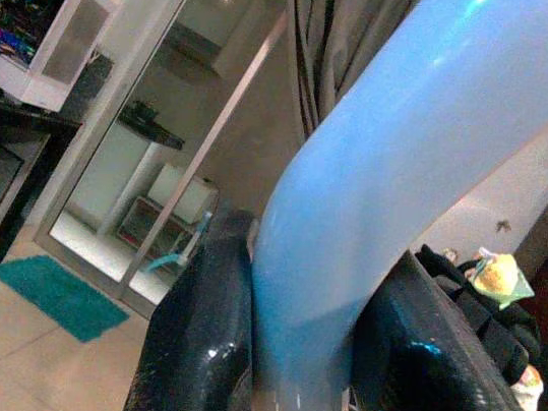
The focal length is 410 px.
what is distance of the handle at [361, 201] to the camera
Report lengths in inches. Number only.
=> 2.3
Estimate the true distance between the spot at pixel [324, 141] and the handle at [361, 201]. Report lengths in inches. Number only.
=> 0.4
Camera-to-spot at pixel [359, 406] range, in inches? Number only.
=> 2.9
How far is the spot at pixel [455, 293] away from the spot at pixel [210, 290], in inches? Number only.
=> 25.9
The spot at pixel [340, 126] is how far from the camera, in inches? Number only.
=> 2.4
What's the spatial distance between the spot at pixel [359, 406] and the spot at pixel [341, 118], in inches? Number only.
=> 2.0
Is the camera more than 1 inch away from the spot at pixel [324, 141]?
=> yes
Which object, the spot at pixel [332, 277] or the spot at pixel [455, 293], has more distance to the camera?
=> spot at pixel [455, 293]
